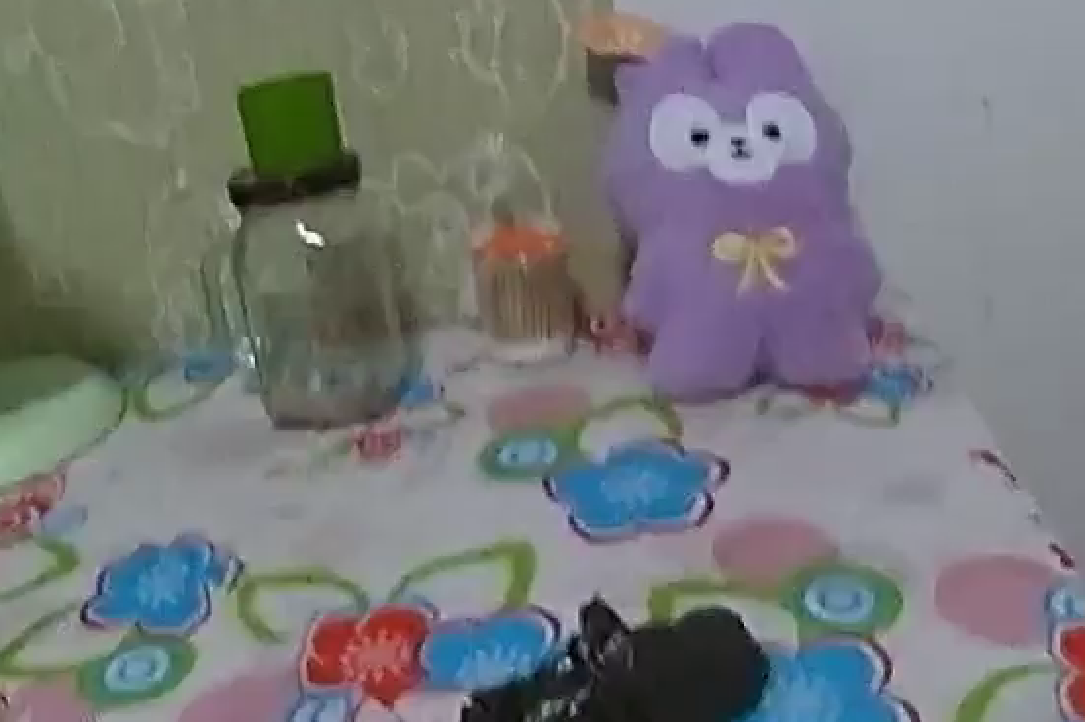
> Moving sideways at a steady speed, the purple plush would exit the picture slowest by heading which way, left or right?
Left.
> Would the purple plush sit on the right once the photo is rotated through 180 degrees?
No.
